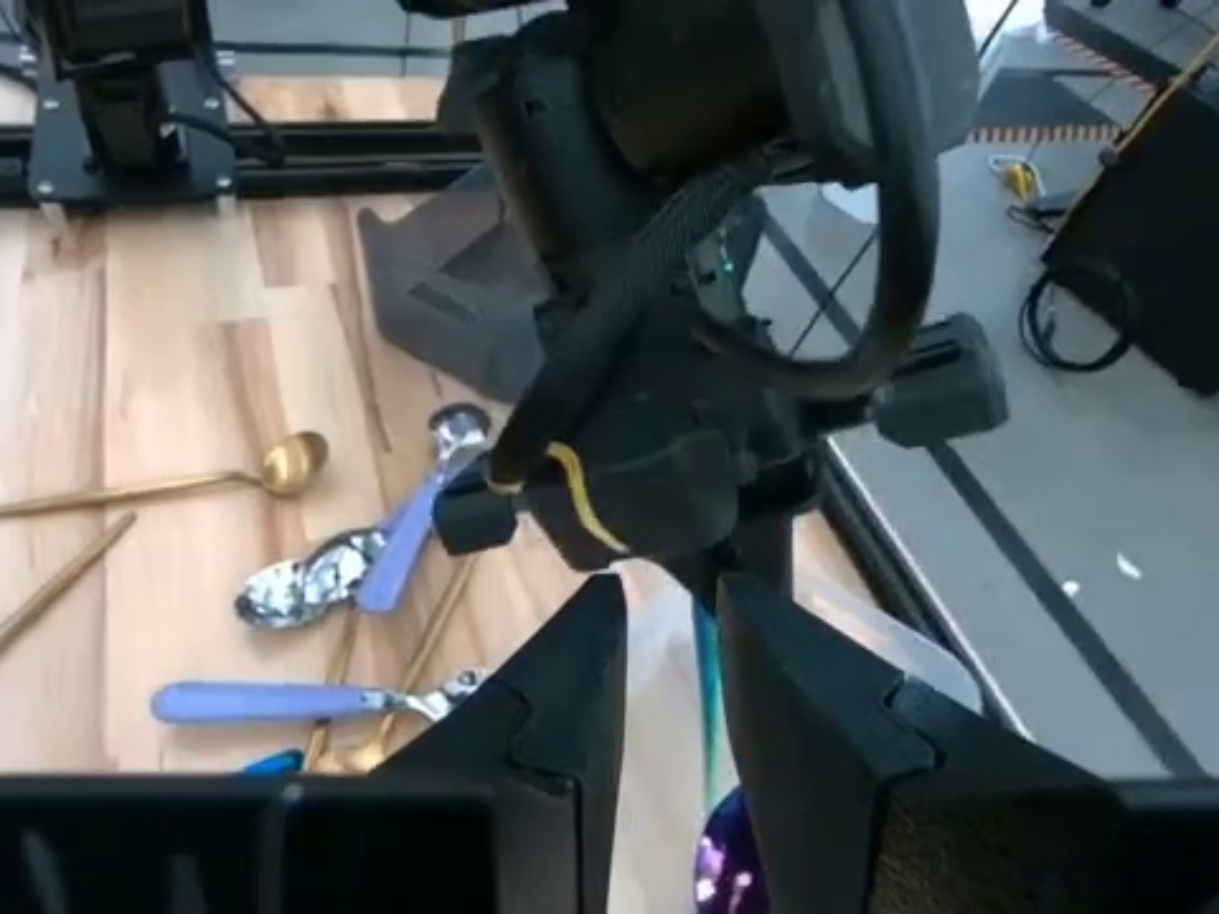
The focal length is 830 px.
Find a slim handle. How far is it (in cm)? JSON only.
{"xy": [189, 702], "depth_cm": 34.4}
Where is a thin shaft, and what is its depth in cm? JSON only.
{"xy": [54, 587], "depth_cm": 38.0}
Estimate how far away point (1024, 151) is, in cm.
282.2
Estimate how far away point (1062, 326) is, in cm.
213.0
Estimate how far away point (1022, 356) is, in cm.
205.2
